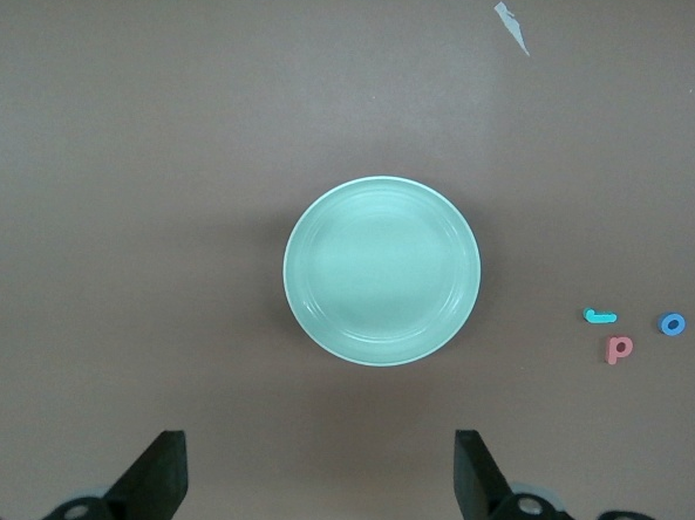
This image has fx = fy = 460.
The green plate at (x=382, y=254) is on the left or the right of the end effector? right
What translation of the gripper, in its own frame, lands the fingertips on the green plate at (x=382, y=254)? 4.3cm to the right / 4.9cm up / 31.6cm forward
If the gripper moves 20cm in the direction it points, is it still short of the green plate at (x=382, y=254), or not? yes
